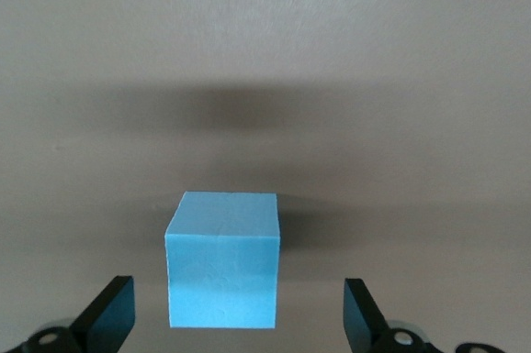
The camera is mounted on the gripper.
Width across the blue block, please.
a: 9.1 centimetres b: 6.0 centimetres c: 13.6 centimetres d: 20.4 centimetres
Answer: b
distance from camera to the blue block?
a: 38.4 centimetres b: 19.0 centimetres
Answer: b
